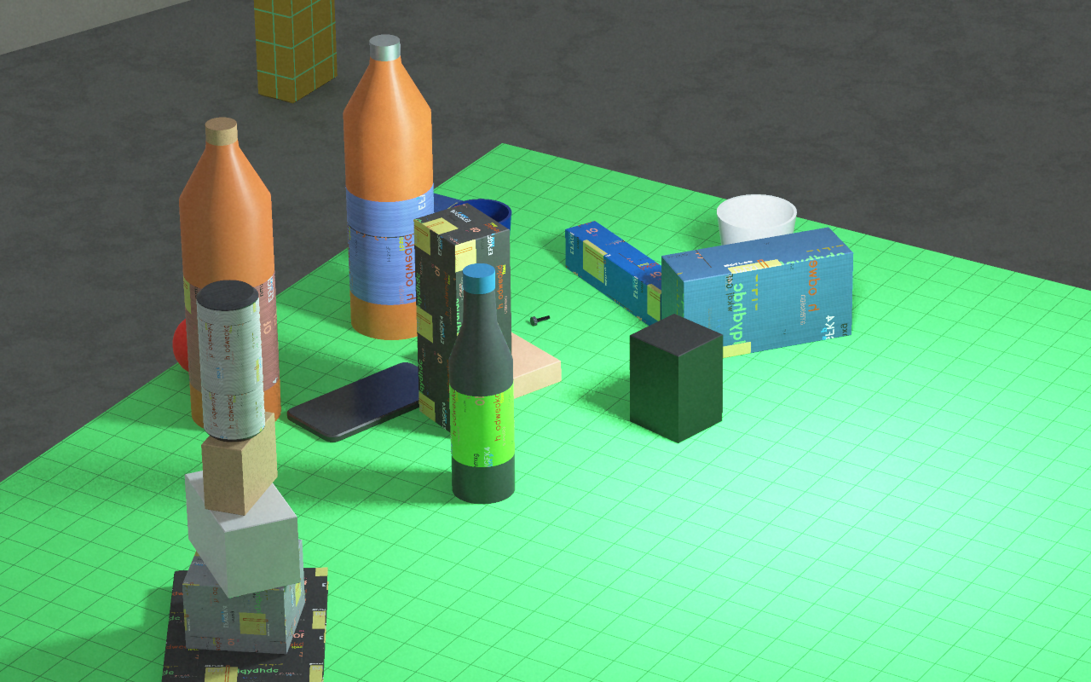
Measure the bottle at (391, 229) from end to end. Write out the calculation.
Real span ≈ 31.8 cm
Endpoints: (384, 34), (395, 339)
Span in pixels = sqrt((395 - 384)^2 + (339 - 34)^2) = 305 px
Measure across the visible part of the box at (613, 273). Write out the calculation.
Real span ≈ 5.8 cm
Endpoints: (600, 292), (632, 246)
Span in pixels = sqrt((632 - 600)^2 + (292 - 246)^2) = 56 px
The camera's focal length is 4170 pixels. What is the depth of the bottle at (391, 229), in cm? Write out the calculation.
Depth = focal length * real span / span in pixels = 4170 * 31.8 / 305 = 434.8 cm
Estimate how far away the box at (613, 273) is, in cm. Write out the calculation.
Depth = focal length * real span / span in pixels = 4170 * 5.8 / 56 = 431.9 cm
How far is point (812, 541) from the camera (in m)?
3.85
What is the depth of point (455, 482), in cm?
392.9
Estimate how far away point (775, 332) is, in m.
4.18
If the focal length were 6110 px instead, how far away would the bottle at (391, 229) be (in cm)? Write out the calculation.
Depth = focal length * real span / span in pixels = 6110 * 31.8 / 305 = 637.0 cm
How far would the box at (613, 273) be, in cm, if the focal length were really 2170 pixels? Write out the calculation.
Depth = focal length * real span / span in pixels = 2170 * 5.8 / 56 = 224.8 cm
